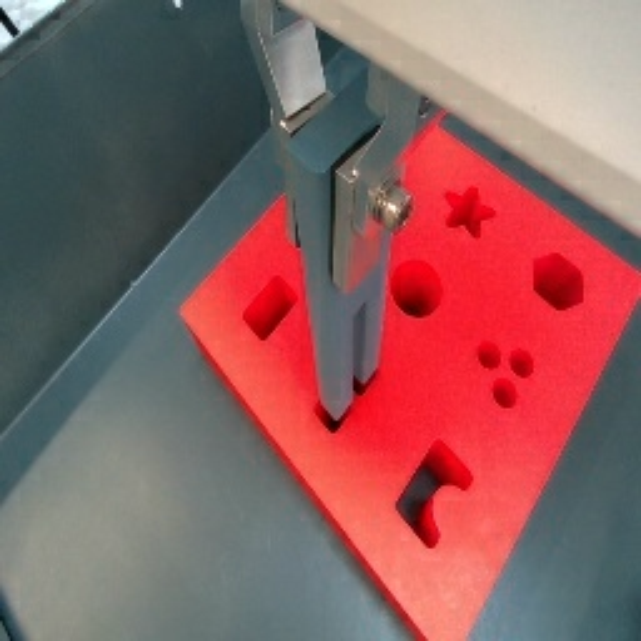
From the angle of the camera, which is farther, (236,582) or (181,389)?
(181,389)

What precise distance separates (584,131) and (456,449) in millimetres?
186

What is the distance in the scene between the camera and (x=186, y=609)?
0.251m

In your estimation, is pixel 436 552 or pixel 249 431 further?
pixel 249 431

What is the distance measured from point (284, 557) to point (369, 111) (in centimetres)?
21.7

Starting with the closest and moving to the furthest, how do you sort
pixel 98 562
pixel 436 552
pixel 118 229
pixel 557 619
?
pixel 436 552 → pixel 557 619 → pixel 98 562 → pixel 118 229

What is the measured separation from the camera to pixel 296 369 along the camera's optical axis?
25.3 centimetres

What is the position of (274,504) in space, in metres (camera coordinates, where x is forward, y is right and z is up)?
(0.271, -0.027, -0.096)

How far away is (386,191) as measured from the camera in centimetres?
12.2

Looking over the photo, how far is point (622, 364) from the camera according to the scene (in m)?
0.291

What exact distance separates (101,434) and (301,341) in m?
0.168

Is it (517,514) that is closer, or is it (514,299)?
(517,514)

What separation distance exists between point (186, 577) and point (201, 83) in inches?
11.51

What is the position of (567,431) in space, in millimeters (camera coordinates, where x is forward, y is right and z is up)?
(227, 149, -49)

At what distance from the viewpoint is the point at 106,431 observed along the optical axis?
0.975 feet

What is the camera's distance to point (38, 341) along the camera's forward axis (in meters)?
0.301

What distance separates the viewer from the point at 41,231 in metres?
0.279

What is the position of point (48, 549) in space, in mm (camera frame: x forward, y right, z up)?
(269, -184, -120)

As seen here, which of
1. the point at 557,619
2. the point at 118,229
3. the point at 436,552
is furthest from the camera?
the point at 118,229

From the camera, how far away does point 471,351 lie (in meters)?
0.249

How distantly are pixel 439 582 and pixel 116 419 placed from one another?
9.58 inches

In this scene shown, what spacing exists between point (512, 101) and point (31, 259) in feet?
1.049

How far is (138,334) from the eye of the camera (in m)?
0.326
